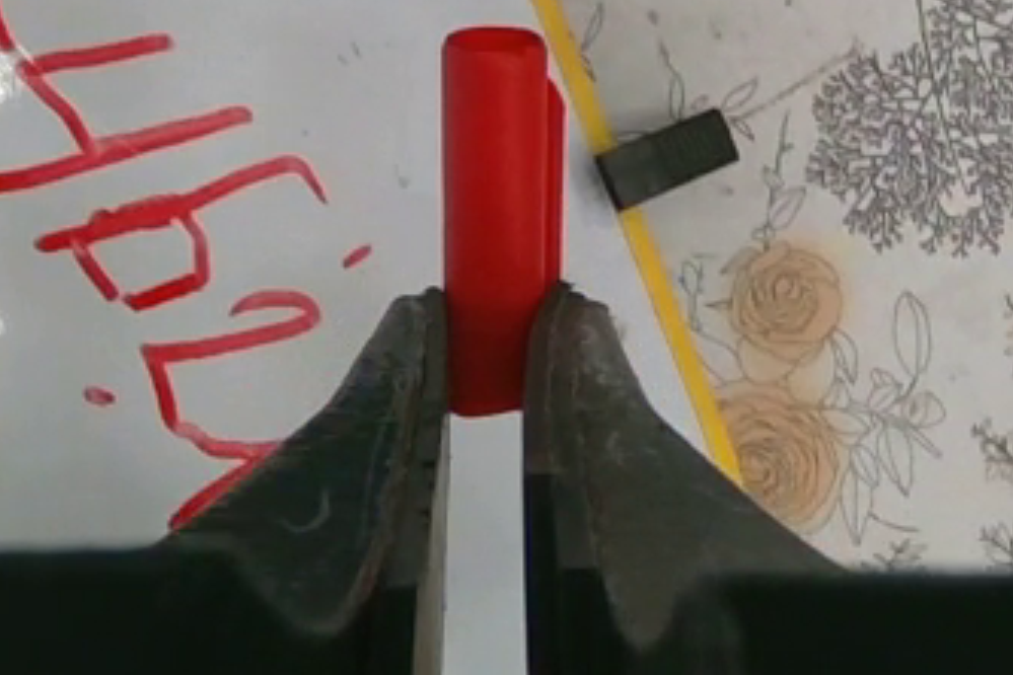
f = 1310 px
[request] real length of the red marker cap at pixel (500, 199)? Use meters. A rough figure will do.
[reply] 0.04 m
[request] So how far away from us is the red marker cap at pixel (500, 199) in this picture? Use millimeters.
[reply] 135 mm
